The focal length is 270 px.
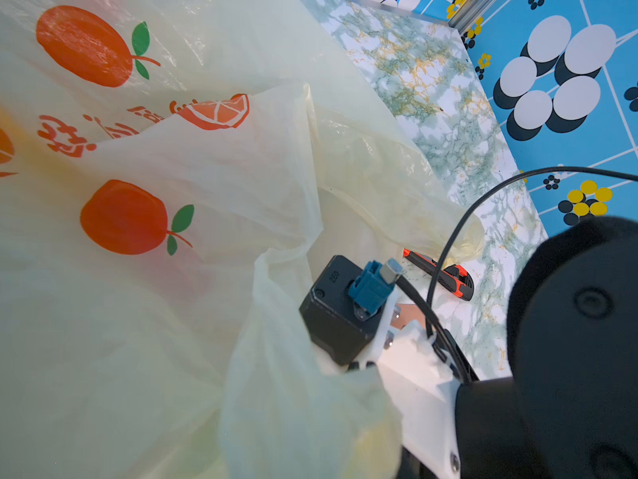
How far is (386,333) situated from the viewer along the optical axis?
11.4cm

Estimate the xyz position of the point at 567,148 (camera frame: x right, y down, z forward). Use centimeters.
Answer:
(53.4, -18.1, 48.9)

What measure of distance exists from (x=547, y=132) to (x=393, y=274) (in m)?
0.665

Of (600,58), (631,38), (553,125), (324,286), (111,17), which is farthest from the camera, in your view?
(553,125)

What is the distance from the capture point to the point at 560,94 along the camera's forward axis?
1.550ft

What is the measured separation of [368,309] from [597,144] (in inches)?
26.21

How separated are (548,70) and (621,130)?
180 millimetres

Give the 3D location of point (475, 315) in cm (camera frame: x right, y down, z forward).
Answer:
(23.6, 10.8, 37.8)

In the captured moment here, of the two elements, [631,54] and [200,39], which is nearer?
[200,39]

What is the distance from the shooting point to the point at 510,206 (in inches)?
19.05

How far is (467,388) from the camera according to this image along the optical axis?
12.4 cm

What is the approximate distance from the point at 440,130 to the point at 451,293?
269 mm

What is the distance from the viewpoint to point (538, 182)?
0.551 m

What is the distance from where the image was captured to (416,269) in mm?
352

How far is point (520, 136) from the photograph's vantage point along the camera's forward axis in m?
0.554

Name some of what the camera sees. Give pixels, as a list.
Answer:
- plastic bag [193, 289]

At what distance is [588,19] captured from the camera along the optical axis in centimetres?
40.4

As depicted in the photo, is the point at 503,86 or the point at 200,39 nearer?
the point at 200,39
